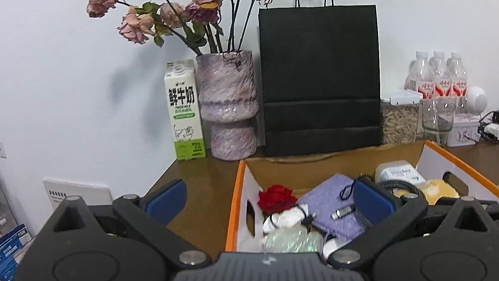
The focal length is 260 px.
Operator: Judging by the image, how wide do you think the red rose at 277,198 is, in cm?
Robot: 5.0cm.
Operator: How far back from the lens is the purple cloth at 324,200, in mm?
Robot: 361mm.
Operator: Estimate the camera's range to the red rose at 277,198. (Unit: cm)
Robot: 36.1cm.
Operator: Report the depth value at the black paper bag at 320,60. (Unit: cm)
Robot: 52.8cm.
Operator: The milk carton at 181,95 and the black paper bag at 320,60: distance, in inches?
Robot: 12.4in.
